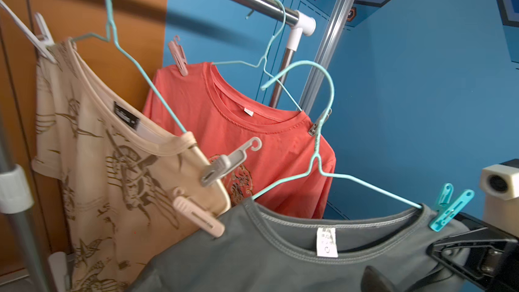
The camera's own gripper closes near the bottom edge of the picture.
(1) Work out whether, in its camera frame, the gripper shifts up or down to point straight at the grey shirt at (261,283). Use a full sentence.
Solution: Going by the hand-eye camera, the hand must shift toward the grey shirt at (261,283) down.
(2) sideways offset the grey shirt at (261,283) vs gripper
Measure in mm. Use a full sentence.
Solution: The left/right gap between the gripper fingers and the grey shirt at (261,283) measures 1 millimetre left.
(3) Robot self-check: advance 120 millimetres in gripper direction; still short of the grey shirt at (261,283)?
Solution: nope
